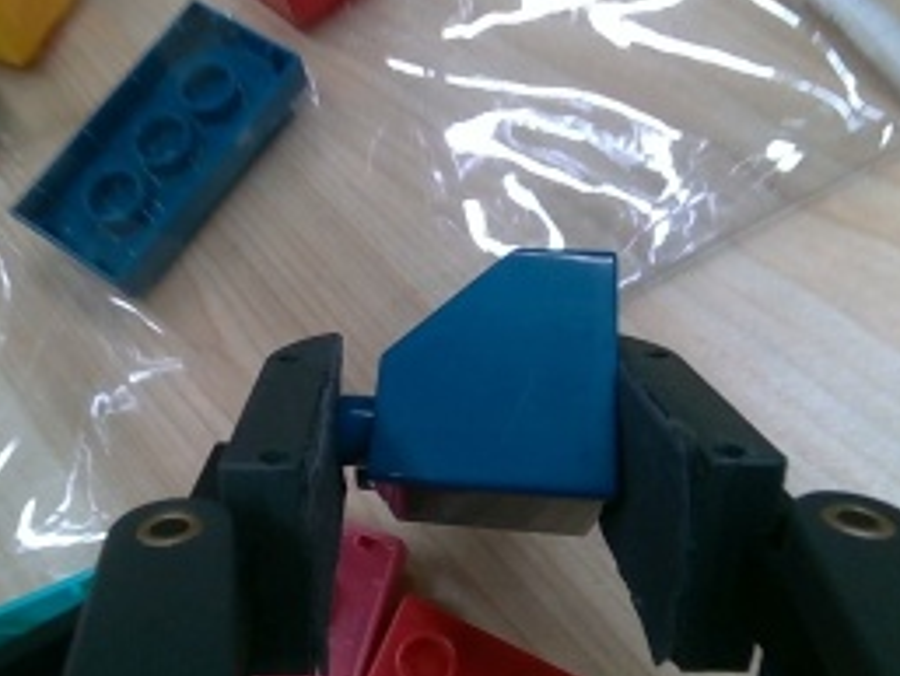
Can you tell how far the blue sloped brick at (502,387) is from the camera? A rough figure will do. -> approximately 0.09 metres
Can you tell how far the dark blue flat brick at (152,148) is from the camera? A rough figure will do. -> approximately 0.17 metres
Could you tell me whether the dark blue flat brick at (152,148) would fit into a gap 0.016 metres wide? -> no
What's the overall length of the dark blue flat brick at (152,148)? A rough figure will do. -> approximately 0.06 metres
